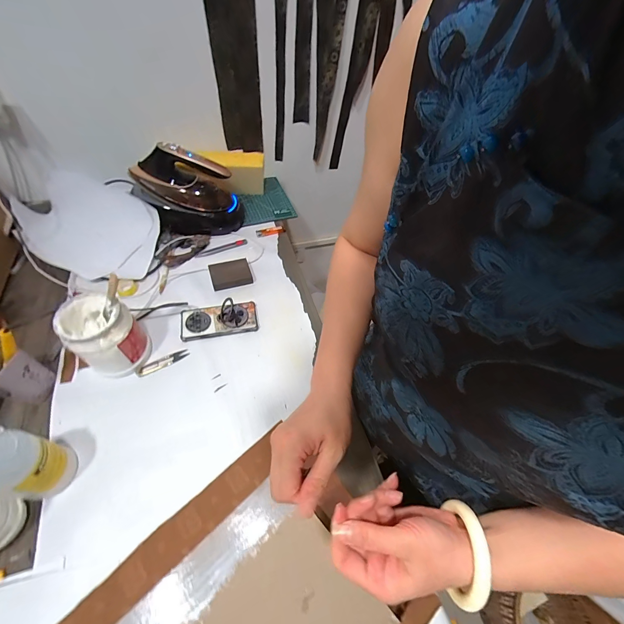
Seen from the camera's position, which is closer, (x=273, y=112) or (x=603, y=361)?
(x=603, y=361)

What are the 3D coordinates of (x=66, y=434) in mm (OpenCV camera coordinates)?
(-451, 224, 554)

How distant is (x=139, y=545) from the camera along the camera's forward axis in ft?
1.552

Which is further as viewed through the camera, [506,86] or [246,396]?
[246,396]

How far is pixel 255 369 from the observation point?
65.9cm

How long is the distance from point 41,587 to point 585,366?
697 millimetres

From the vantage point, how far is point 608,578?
0.250 m

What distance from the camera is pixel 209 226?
95.4cm

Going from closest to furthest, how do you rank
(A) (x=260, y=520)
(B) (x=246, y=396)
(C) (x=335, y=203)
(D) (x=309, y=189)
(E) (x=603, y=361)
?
1. (E) (x=603, y=361)
2. (A) (x=260, y=520)
3. (B) (x=246, y=396)
4. (D) (x=309, y=189)
5. (C) (x=335, y=203)

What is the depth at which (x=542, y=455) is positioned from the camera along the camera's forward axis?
197 mm

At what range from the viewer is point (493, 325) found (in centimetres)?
18.7

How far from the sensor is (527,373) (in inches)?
7.41

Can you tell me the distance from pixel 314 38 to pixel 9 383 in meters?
1.004

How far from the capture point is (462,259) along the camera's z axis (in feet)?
0.643

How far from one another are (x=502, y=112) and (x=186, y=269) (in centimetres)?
79.5

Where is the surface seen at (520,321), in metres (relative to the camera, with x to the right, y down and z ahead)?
(0.120, 0.006, 0.174)

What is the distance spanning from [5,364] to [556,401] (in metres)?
0.754

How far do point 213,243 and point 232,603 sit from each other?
79.9 centimetres

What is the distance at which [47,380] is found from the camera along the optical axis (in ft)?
1.932

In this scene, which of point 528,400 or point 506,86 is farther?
point 528,400

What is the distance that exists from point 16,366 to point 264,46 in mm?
893

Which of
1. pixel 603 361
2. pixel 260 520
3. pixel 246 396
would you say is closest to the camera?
pixel 603 361

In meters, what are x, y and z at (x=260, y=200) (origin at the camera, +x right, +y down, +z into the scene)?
(-0.184, -0.399, 1.077)
